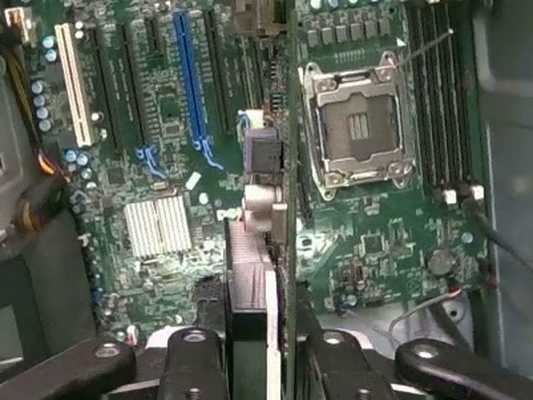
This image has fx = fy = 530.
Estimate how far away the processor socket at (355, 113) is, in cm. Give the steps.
Real size ≈ 8.4 cm
Edges: (350, 71), (365, 182)
Size in pixels = √((365 - 350)² + (182 - 71)²) = 112 px
Depth = focal length · real size / size in pixels = 530 · 8.4 / 112 = 39.8 cm
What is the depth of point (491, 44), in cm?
36.6
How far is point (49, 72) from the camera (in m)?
0.37
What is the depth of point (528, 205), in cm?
34.7
